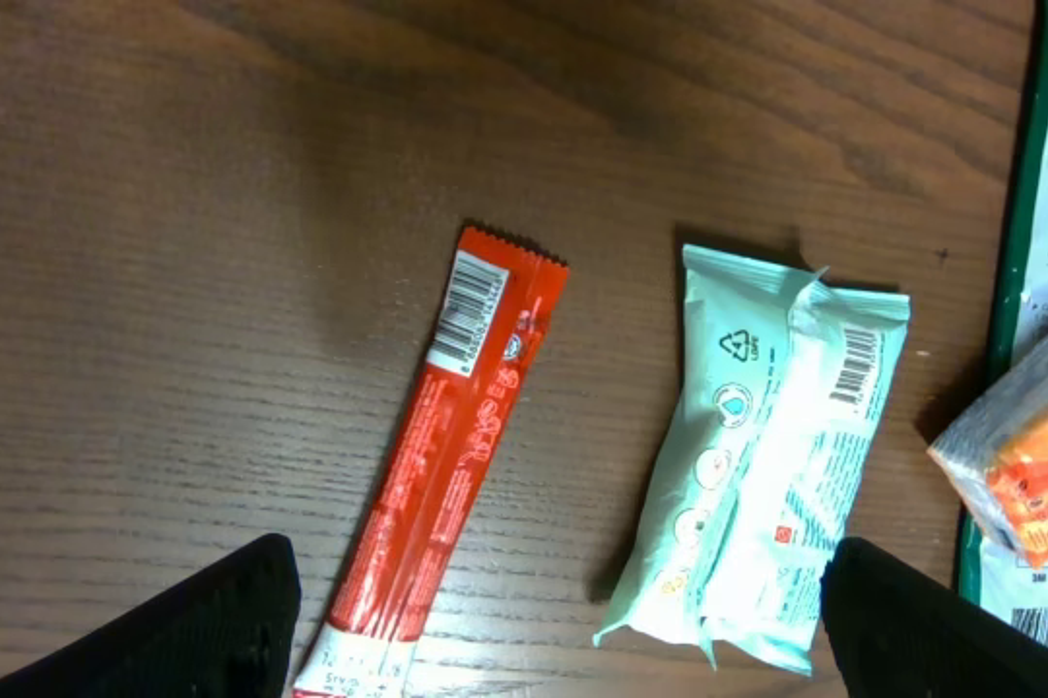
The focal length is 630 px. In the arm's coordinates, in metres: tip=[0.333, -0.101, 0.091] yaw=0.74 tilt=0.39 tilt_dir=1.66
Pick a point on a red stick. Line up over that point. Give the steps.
Red stick: at (447, 466)
Where the gripper would land: (474, 419)
Gap right in the picture ≈ -0.008 m
Gap up in the picture ≈ -0.015 m
Picture right, in the arm's axes = (cos(yaw), sin(yaw)) = (cos(0.74), sin(0.74)) = (0.738, 0.674)
Picture up, in the arm's axes = (-sin(yaw), cos(yaw)) = (-0.674, 0.738)
Move = gap right × picture right + gap up × picture up = -0.008 × (0.738, 0.674) + (-0.015) × (-0.674, 0.738) = (0.004, -0.016) m
Target = tip + move = (0.333, -0.101) + (0.004, -0.016) = (0.337, -0.117) m
Length of the move = √(0.004² + (-0.016)²) = 0.016 m
Already lined up (within 0.02 m)? 0.016 < 0.02, so yes
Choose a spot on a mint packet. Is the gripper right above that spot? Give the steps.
Mint packet: at (765, 475)
Where the gripper would land: (474, 419)
Gap right in the picture ≈ 0.086 m
Gap up in the picture ≈ -0.018 m
Picture right, in the arm's axes = (cos(yaw), sin(yaw)) = (cos(0.74), sin(0.74)) = (0.738, 0.674)
Picture up, in the arm's axes = (-sin(yaw), cos(yaw)) = (-0.674, 0.738)
Move = gap right × picture right + gap up × picture up = 0.086 × (0.738, 0.674) + (-0.018) × (-0.674, 0.738) = (0.076, 0.045) m
Target = tip + move = (0.333, -0.101) + (0.076, 0.045) = (0.409, -0.056) m
Length of the move = √(0.076² + 0.045²) = 0.088 m
Lined up (within 0.02 m)? 0.088 ≥ 0.02, so no
